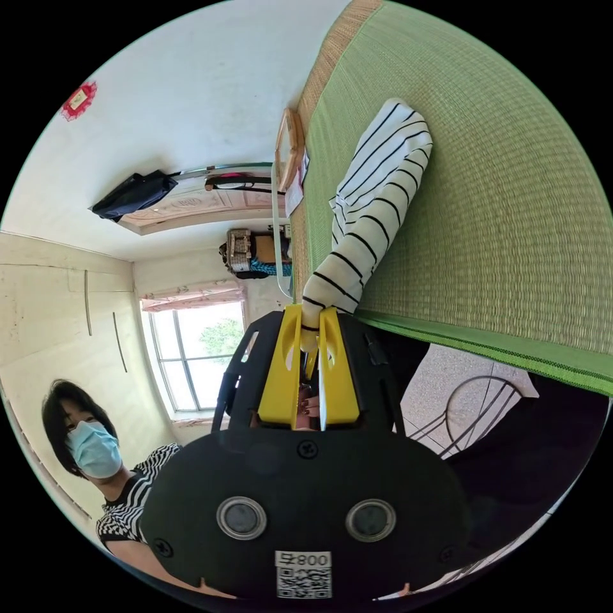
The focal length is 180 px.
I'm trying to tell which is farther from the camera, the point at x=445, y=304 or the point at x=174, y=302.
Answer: the point at x=174, y=302
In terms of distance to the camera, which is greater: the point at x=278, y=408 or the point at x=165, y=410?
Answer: the point at x=165, y=410
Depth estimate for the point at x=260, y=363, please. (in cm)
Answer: ~7.7 centimeters
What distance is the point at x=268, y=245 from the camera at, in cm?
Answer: ~233.0 centimeters
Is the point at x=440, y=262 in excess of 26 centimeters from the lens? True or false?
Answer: false
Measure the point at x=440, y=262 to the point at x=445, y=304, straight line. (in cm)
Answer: ~5.0 centimeters
